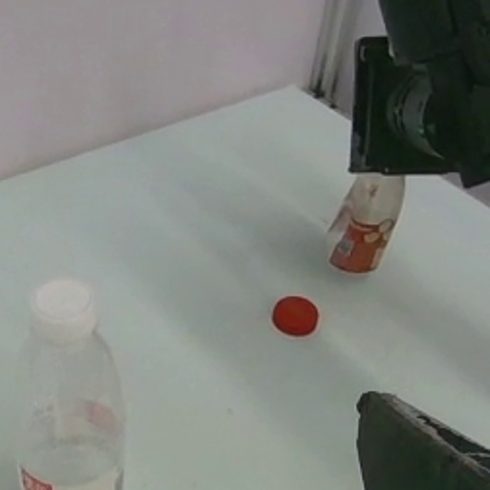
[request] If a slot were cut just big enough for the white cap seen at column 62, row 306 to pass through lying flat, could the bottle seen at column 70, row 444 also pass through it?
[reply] No
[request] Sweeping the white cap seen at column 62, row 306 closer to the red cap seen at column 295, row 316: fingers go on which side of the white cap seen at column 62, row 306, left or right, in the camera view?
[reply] Left
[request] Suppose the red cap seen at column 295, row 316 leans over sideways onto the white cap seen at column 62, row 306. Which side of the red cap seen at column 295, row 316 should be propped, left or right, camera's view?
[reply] Left
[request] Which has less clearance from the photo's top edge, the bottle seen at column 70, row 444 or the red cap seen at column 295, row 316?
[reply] The red cap
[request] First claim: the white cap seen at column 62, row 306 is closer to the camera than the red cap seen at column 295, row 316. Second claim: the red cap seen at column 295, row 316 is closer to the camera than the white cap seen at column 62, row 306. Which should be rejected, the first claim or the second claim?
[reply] The second claim
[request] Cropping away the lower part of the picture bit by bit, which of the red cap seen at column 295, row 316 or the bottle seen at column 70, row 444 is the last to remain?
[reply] The red cap
